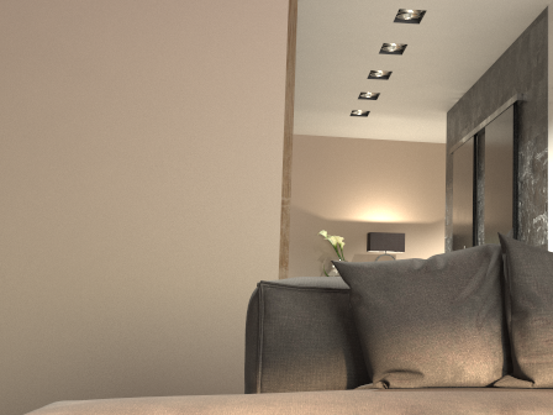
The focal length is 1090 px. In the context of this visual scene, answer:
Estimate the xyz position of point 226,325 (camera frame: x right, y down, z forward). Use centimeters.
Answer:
(-22, 53, 517)

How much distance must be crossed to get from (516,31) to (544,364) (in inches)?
204

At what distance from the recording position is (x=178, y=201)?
5.21 metres

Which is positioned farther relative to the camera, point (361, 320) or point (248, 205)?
point (248, 205)

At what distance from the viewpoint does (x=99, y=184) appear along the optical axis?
17.1ft

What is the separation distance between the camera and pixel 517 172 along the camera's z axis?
7.42 metres

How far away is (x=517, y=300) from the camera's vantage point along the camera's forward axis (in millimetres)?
2603

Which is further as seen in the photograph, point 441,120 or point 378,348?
point 441,120

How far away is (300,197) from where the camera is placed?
1250cm

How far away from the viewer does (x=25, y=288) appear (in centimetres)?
518

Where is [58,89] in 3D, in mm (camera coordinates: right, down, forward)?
(-969, -544, 5259)

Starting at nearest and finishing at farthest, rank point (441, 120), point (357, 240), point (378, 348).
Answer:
point (378, 348)
point (441, 120)
point (357, 240)

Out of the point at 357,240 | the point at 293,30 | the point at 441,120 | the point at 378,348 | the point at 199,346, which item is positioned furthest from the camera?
the point at 357,240

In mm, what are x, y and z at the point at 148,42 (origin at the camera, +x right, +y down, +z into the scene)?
(-582, -772, 5275)

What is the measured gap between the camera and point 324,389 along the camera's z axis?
9.15ft

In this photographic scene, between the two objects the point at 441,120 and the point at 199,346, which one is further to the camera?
the point at 441,120

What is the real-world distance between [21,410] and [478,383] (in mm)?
3020

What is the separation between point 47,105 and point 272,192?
1.07m

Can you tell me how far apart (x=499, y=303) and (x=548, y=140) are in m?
4.12

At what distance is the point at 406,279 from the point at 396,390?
322 mm

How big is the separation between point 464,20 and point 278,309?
15.5ft

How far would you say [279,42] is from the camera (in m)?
5.28

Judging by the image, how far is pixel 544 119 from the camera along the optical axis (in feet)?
21.9
